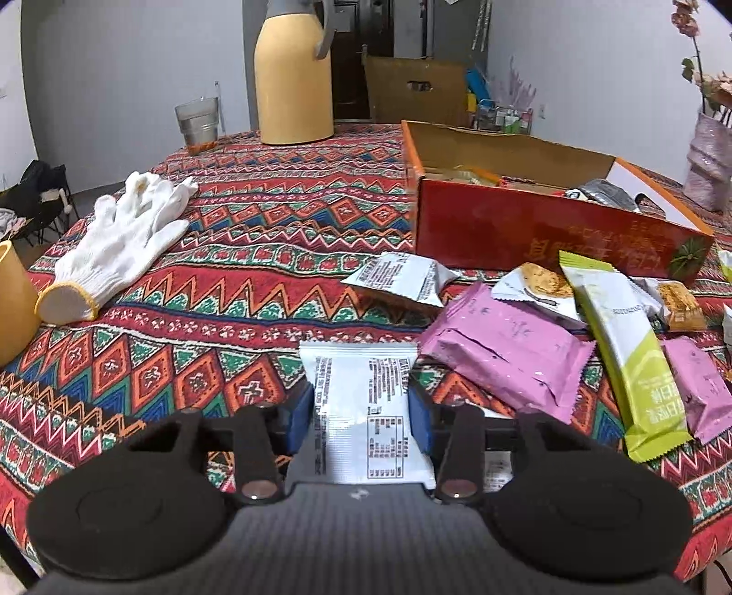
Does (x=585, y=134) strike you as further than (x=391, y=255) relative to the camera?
Yes

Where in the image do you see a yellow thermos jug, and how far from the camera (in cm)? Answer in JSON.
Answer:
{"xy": [293, 78], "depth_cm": 47.3}

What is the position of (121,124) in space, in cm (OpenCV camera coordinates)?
(-218.0, -165.3, 221.2)

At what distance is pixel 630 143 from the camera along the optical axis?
896 millimetres

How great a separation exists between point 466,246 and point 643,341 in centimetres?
14.3

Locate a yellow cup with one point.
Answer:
[14, 302]

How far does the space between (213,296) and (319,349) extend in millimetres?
117

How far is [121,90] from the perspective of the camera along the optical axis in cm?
199.9

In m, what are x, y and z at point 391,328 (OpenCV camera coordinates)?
(0.018, 0.013, 0.206)

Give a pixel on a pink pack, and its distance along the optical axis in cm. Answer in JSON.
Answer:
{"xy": [499, 348], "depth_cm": 16.6}

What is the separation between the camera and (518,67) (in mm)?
1751

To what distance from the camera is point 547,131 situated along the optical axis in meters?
1.550

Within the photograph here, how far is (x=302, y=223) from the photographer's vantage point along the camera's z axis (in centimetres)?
29.4

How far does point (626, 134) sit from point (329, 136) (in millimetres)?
1200

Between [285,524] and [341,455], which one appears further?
[341,455]

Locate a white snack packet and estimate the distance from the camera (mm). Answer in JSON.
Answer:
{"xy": [362, 389], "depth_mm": 143}

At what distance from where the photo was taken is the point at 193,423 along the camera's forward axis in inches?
3.33

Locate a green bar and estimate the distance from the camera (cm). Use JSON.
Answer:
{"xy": [627, 348], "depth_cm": 15.4}

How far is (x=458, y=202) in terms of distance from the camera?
8.50 inches

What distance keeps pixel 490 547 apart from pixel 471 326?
5.68 inches

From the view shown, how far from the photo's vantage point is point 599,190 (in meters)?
0.286

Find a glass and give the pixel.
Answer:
(197, 121)

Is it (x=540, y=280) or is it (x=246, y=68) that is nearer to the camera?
(x=540, y=280)
